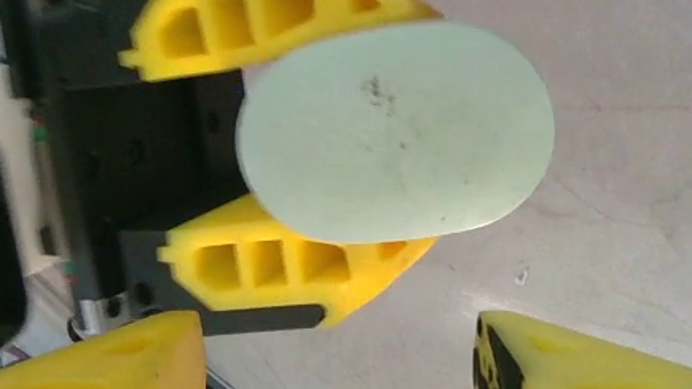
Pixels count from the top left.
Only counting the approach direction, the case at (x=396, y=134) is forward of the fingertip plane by 1.3 inches.
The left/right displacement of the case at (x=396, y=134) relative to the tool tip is 0.4 inches right.
